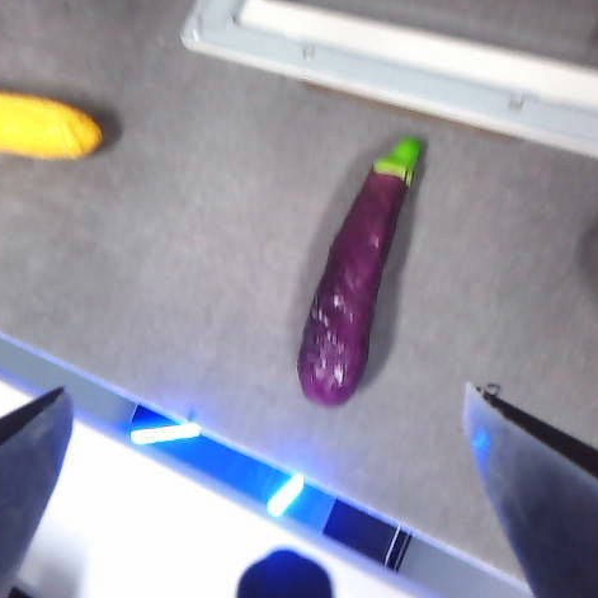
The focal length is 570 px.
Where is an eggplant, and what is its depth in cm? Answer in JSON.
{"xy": [357, 283], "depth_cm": 32.9}
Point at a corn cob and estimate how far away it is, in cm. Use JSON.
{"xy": [18, 121], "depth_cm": 39.6}
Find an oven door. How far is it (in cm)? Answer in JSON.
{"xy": [457, 67], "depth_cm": 31.5}
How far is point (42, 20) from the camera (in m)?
0.446
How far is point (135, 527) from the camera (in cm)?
39.4
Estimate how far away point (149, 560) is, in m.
0.389
